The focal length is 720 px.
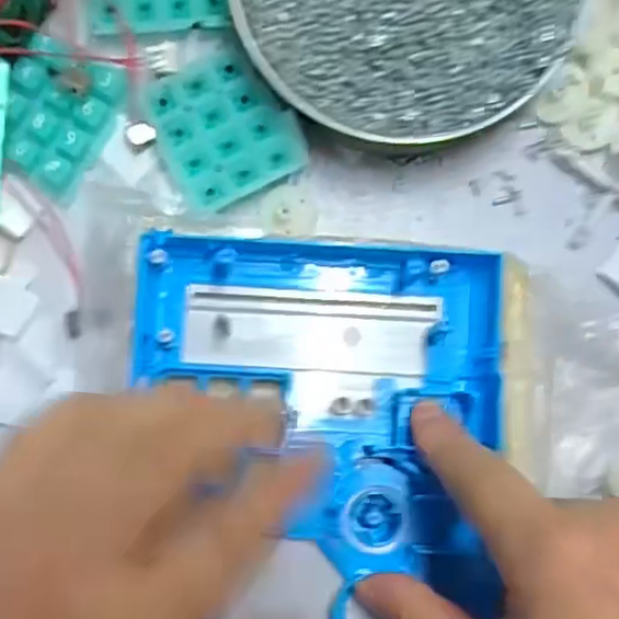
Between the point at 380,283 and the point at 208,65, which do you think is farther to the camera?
the point at 208,65

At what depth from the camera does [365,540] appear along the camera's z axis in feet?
0.86

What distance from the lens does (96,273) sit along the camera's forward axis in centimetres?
27.4

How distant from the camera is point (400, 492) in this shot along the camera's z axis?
26.8cm

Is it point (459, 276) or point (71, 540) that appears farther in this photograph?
point (459, 276)

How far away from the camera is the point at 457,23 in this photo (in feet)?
1.02

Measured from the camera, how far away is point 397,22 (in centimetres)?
31.1

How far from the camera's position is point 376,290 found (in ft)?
0.92

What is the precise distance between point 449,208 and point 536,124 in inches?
1.95

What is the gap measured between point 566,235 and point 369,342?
0.10 metres

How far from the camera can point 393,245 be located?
0.914ft

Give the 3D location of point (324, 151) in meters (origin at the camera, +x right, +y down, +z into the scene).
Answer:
(0.005, -0.062, 0.313)

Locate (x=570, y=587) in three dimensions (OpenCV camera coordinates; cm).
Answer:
(6.8, 7.3, 18.5)

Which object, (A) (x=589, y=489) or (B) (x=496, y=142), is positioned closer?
(A) (x=589, y=489)

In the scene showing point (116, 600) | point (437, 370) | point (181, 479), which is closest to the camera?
point (116, 600)

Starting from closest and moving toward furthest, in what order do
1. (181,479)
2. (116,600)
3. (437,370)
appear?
(116,600) < (181,479) < (437,370)

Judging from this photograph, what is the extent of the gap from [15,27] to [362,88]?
0.453 ft

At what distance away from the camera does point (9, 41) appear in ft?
0.97

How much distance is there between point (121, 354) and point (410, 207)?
0.451 ft

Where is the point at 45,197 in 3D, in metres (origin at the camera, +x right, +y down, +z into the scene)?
(-0.109, -0.045, 0.299)

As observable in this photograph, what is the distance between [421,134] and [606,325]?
10.4cm

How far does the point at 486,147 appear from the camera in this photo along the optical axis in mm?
328
